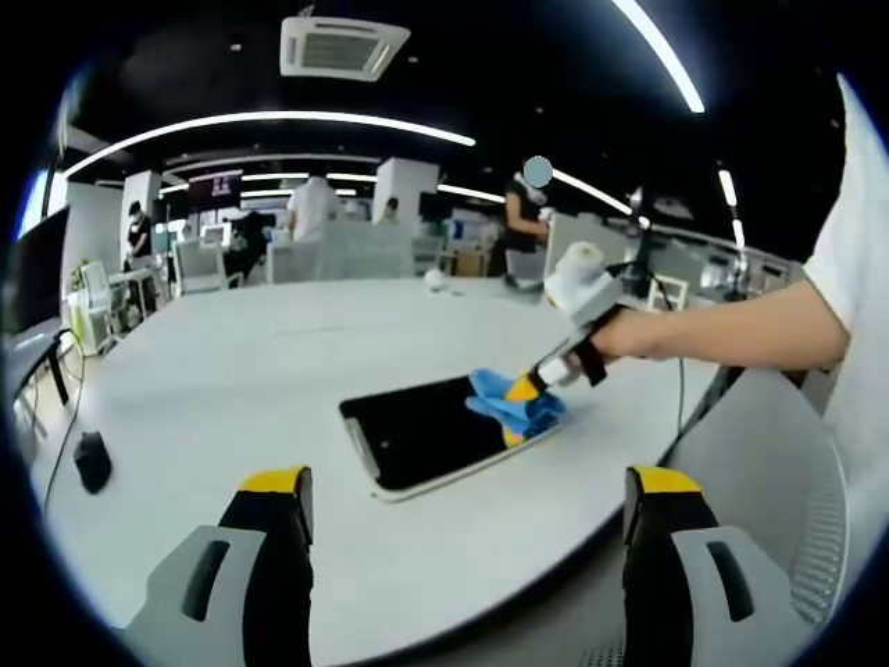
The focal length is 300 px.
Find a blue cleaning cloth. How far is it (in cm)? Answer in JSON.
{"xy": [525, 417], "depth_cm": 32.8}
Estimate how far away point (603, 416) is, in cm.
36.5
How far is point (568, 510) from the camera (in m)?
0.215
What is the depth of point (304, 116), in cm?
274.0
